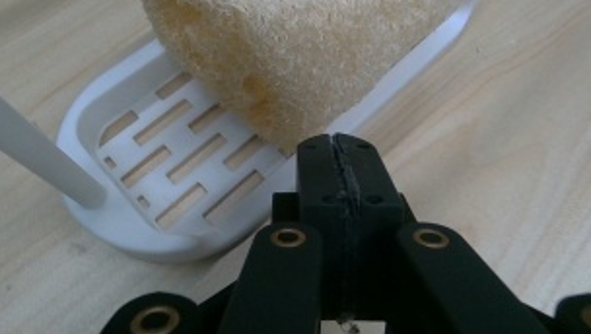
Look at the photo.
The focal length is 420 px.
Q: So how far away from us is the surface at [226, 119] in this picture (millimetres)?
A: 143 millimetres
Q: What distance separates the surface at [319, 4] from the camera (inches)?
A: 4.1 inches
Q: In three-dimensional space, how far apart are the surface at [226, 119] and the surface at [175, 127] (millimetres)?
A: 17 millimetres
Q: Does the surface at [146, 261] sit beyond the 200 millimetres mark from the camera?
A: no
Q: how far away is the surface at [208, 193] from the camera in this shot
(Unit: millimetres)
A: 133 millimetres
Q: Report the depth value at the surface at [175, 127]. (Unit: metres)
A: 0.141 metres
